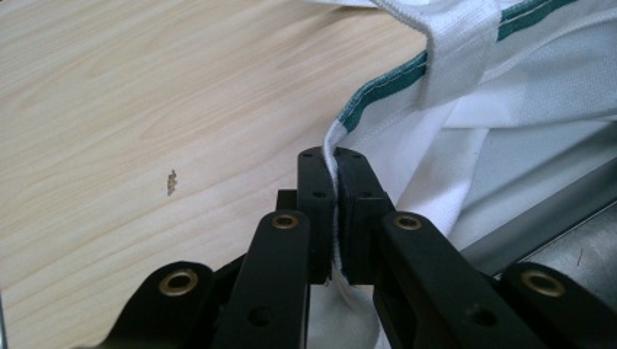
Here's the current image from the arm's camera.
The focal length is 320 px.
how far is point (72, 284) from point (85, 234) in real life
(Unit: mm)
28

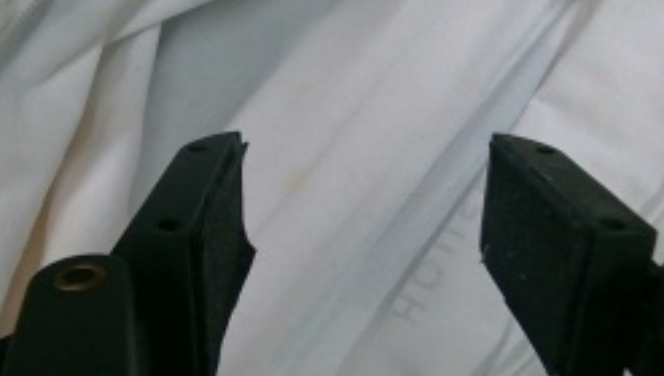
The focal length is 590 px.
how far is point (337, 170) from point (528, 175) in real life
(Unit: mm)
114

